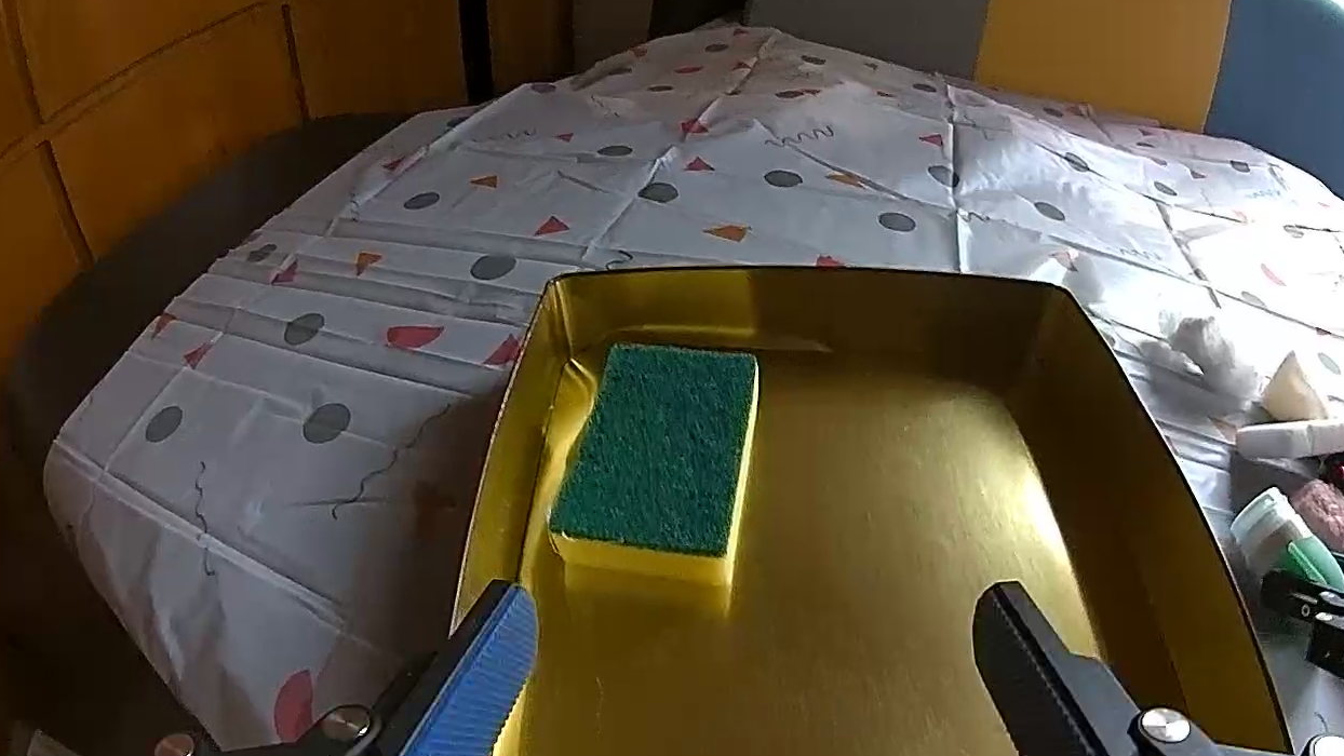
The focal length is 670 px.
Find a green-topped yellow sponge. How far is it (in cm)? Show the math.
Position in the image: (650, 499)
Edge pixels: (575, 454), (745, 480)
Size in pixels = √((745 - 575)² + (480 - 454)²) = 172 px
Actual size ≈ 6.9 cm
Distance = focal length × actual size / size in pixels = 670 × 6.9 / 172 = 26.9 cm
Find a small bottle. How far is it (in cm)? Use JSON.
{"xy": [1268, 534], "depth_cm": 24.3}
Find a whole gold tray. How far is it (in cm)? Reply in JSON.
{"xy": [807, 753], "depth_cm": 20.7}
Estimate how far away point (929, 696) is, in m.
0.224
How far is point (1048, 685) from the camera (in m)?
0.082
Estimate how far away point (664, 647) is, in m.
0.234
